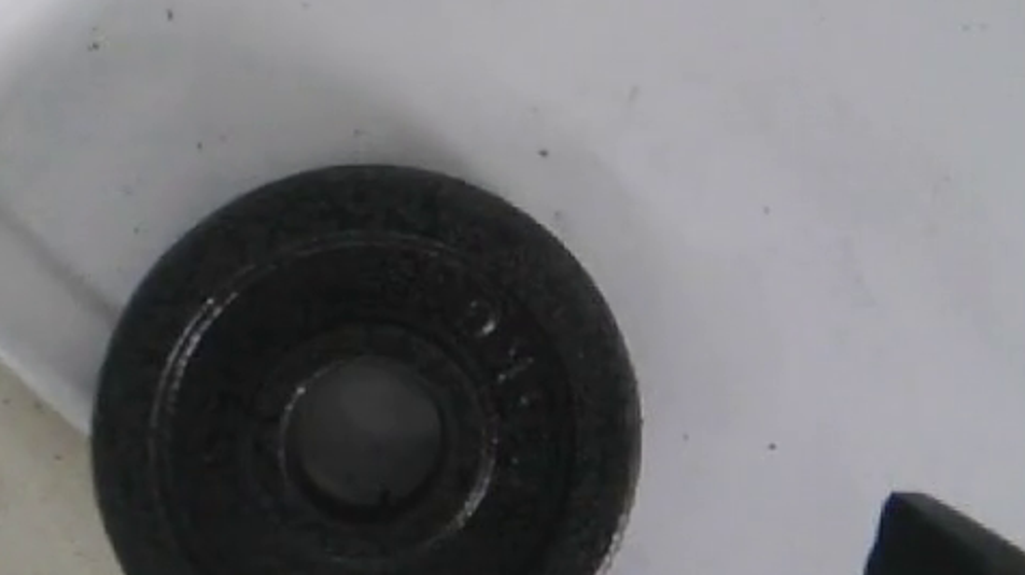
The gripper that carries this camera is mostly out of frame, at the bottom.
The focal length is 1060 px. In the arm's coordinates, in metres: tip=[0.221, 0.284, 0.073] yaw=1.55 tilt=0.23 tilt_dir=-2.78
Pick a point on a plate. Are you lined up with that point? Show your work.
Plate: pixel (364, 436)
Where the gripper would land: (456, 420)
Error right in the picture ≈ -0.017 m
Error up in the picture ≈ -0.005 m
Picture right, in the arm's axes = (cos(yaw), sin(yaw)) = (cos(1.55), sin(1.55)) = (0.021, 1.000)
Picture up, in the arm's axes = (-sin(yaw), cos(yaw)) = (-1.000, 0.021)
Move = error right * picture right + error up * picture up = -0.017 * (0.021, 1.000) + (-0.005) * (-1.000, 0.021) = (0.005, -0.017) m
Target = tip + move = (0.221, 0.284) + (0.005, -0.017) = (0.226, 0.267) m
Length of the move = sqrt(0.005^2 + (-0.017)^2) = 0.018 m
Lined up (within 0.02 m)? 0.018 < 0.02, so yes
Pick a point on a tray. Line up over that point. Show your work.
Tray: pixel (784, 91)
Where the gripper would land: (456, 420)
Error right in the picture ≈ 0.056 m
Error up in the picture ≈ 0.057 m
Picture right, in the arm's axes = (cos(yaw), sin(yaw)) = (cos(1.55), sin(1.55)) = (0.021, 1.000)
Picture up, in the arm's axes = (-sin(yaw), cos(yaw)) = (-1.000, 0.021)
Move = error right * picture right + error up * picture up = 0.056 * (0.021, 1.000) + 0.057 * (-1.000, 0.021) = (-0.056, 0.057) m
Target = tip + move = (0.221, 0.284) + (-0.056, 0.057) = (0.165, 0.341) m
Length of the move = sqrt((-0.056)^2 + 0.057^2) = 0.080 m
Lined up before the move (within 0.02 m)? 0.080 >= 0.02, so no
